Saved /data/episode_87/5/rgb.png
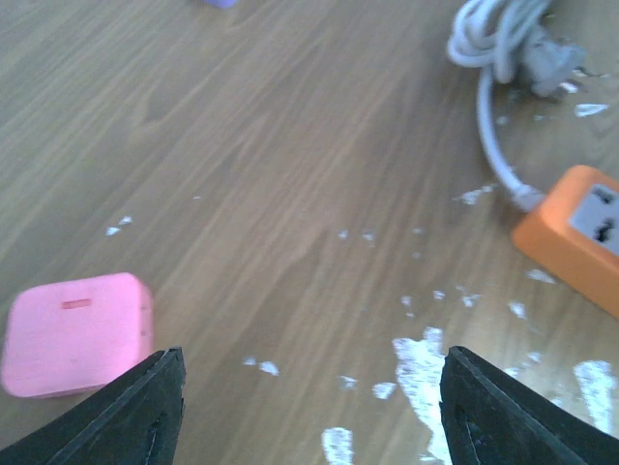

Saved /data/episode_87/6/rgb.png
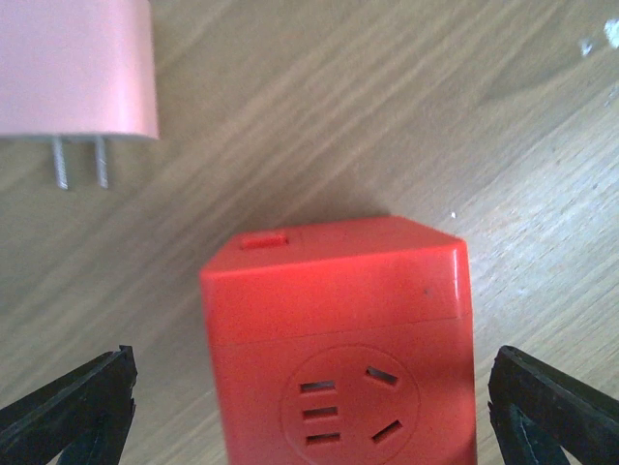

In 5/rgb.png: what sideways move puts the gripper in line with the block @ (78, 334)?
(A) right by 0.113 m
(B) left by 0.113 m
B
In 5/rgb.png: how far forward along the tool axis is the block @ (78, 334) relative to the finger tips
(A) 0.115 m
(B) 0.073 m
B
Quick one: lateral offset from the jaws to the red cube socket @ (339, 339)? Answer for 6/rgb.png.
Right by 0.006 m.
